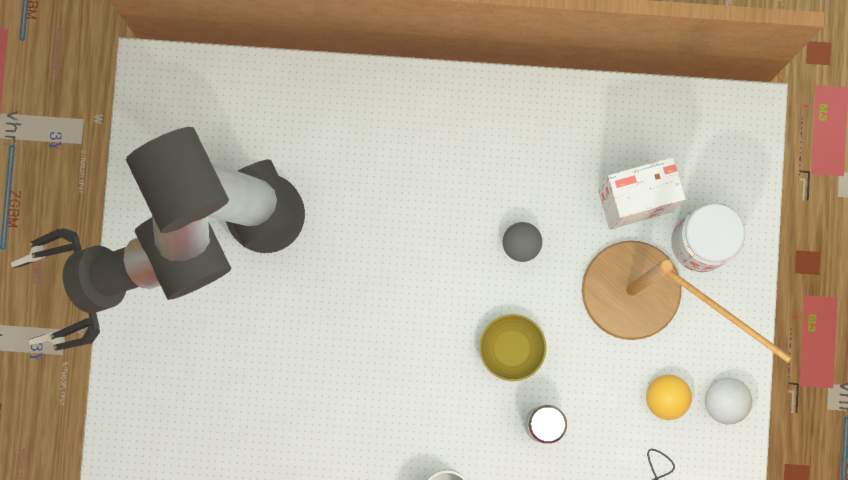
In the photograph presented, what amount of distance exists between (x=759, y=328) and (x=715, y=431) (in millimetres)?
162

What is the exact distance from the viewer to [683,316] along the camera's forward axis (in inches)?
111.32

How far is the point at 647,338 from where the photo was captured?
9.268 ft

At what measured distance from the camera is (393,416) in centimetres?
281.6

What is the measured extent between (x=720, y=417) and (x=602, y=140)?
17.12 inches

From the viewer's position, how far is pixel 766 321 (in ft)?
9.273

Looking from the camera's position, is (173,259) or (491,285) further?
(491,285)

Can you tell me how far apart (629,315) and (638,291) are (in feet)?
0.304

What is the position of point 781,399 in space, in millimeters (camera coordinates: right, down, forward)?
(641, 286, 3512)

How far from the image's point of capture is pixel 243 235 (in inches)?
105.41

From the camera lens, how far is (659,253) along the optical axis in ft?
9.260

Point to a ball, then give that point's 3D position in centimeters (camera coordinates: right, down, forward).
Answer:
(522,242), at (14.0, 0.4, 278.2)

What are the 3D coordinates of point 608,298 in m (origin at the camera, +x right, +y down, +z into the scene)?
(0.265, 0.084, 2.817)

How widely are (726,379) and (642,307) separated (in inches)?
6.21

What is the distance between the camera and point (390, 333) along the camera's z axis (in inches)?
111.32

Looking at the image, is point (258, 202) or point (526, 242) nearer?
point (258, 202)

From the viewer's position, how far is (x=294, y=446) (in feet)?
9.228

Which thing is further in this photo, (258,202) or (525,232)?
(525,232)
